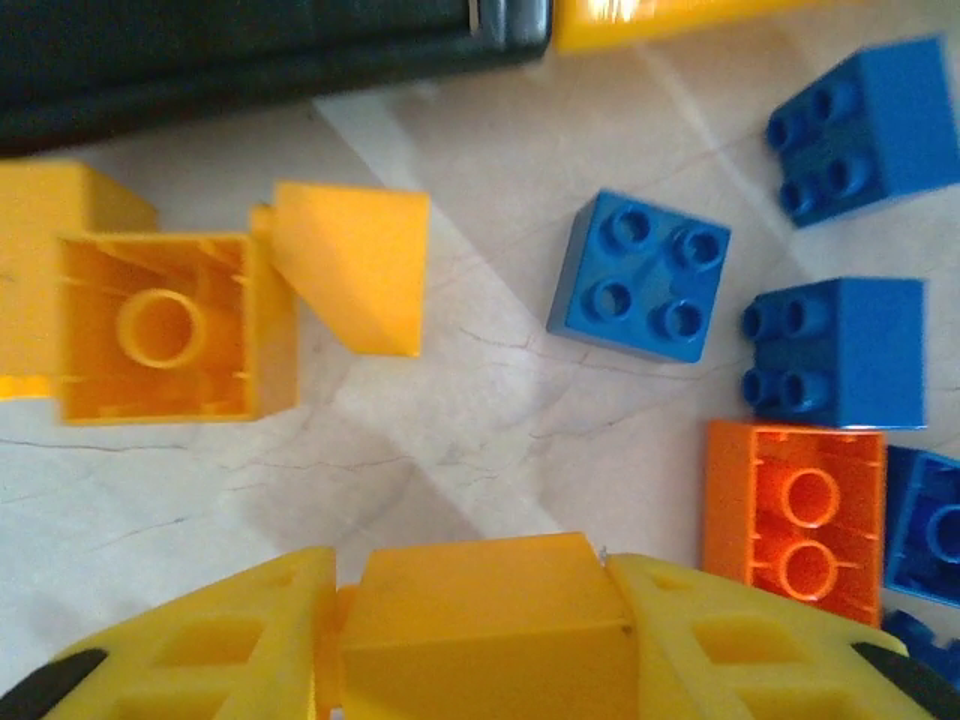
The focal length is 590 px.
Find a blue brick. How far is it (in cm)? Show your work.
Location: (638, 284)
Opposite edges: (621, 350), (657, 208)
Size in the image = sqrt((657 - 621)^2 + (350 - 208)^2) = 146 px
Physical size: about 3.2 cm
Depth = focal length * physical size / size in the image = 590 * 3.2 / 146 = 12.9 cm
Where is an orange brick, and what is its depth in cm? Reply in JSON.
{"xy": [795, 494], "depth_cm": 13.5}
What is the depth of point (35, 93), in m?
0.103
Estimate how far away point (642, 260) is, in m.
0.127
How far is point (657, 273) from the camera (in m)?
0.127
